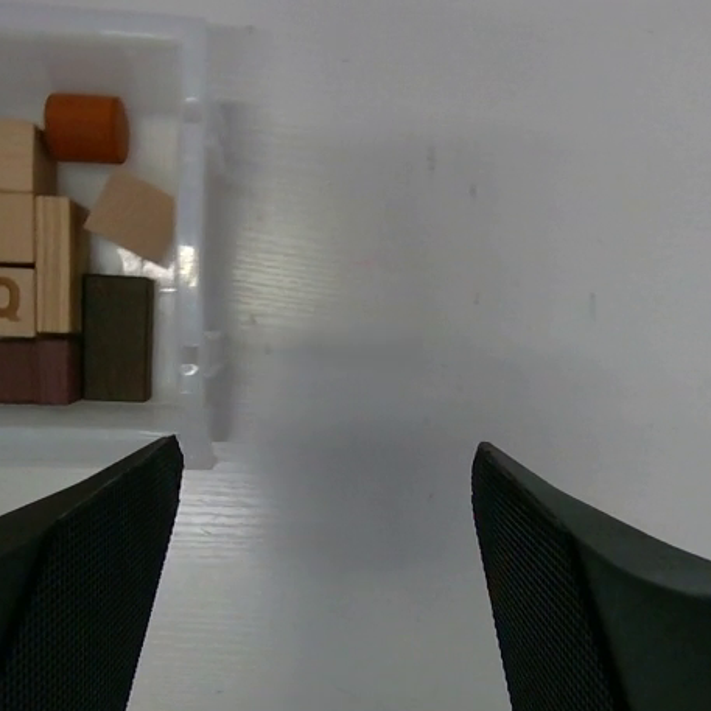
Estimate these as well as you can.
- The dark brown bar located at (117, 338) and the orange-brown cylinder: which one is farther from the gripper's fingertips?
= orange-brown cylinder
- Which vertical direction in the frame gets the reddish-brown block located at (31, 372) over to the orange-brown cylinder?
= up
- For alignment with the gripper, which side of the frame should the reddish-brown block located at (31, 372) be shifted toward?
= right
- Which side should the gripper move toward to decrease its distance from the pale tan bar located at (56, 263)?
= left
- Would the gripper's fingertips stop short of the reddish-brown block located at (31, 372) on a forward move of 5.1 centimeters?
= Yes.
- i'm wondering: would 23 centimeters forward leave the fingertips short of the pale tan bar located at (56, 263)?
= No.
